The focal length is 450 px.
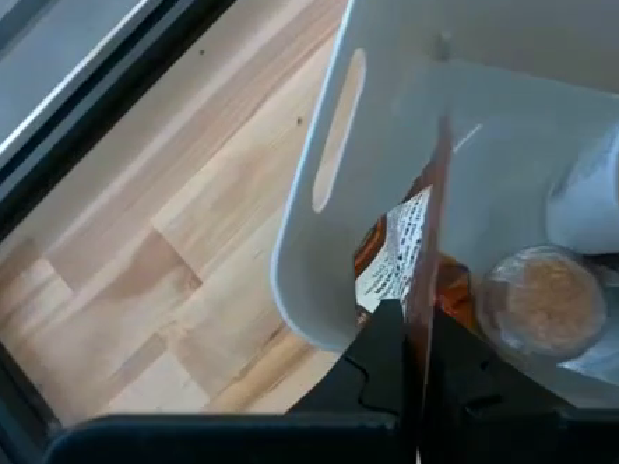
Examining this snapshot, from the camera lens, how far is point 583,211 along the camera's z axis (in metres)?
0.135

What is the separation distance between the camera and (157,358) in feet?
0.751

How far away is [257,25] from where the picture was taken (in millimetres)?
234

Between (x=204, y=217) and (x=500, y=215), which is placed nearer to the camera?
(x=500, y=215)

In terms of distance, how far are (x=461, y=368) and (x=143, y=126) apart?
220 millimetres

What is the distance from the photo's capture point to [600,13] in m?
0.188

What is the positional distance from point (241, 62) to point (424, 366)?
7.82 inches

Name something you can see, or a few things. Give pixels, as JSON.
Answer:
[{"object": "thin snack packet", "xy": [407, 255]}]

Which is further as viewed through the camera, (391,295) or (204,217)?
(204,217)

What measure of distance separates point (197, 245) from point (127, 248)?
0.038 m

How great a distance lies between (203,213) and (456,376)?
0.183 meters

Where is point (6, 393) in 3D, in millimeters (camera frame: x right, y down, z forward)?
(-146, 78, 233)

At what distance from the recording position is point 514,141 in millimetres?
194

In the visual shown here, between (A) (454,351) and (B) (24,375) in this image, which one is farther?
(B) (24,375)

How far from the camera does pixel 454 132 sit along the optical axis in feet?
0.658

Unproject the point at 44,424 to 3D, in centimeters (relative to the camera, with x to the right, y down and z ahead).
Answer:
(-12.9, 9.4, 23.3)

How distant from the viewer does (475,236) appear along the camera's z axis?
194 mm

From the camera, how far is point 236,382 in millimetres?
217
